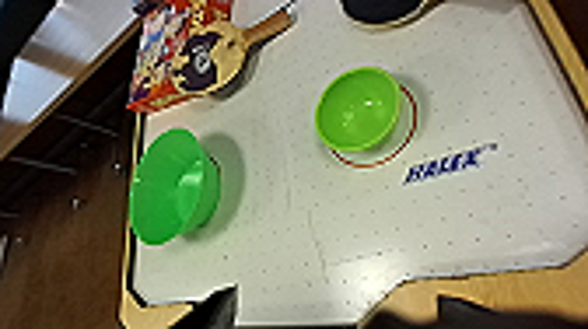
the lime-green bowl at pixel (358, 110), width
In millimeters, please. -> 103 mm
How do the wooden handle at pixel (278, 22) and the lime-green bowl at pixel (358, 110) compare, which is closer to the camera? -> the lime-green bowl
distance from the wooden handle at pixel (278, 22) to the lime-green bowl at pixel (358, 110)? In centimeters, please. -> 25.0 cm
